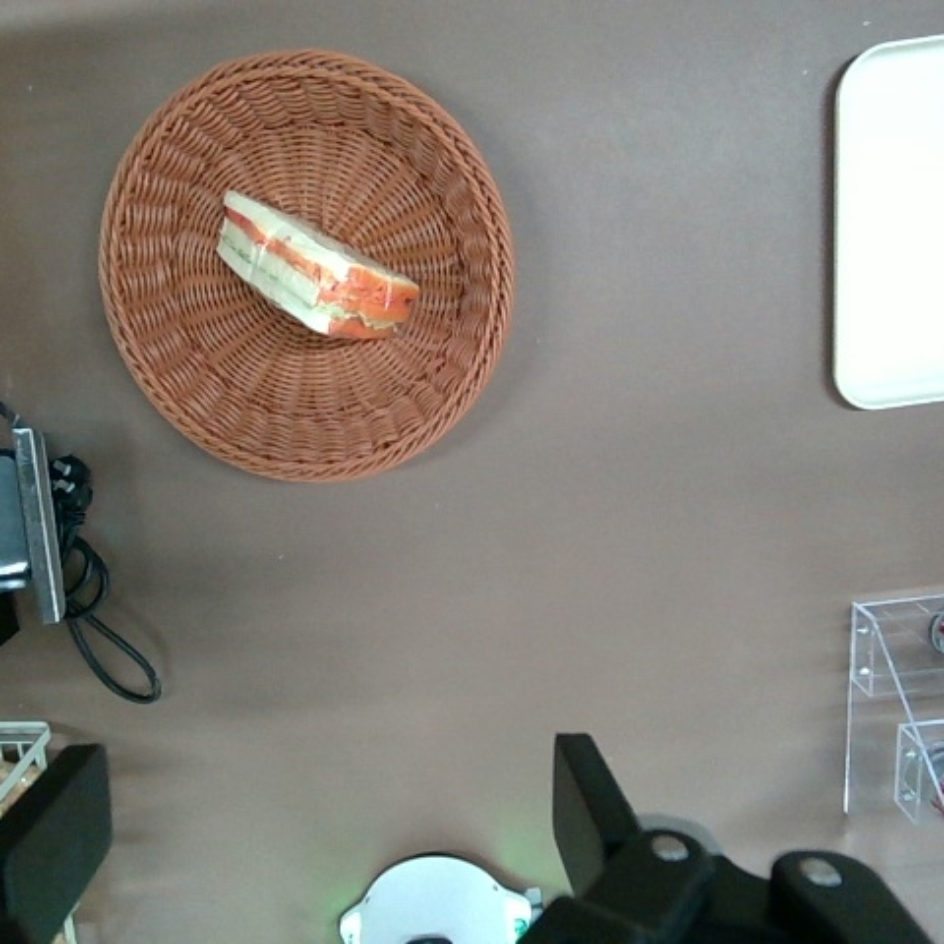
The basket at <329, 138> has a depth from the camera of 21.7 inches.
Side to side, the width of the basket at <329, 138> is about 11.5 inches.
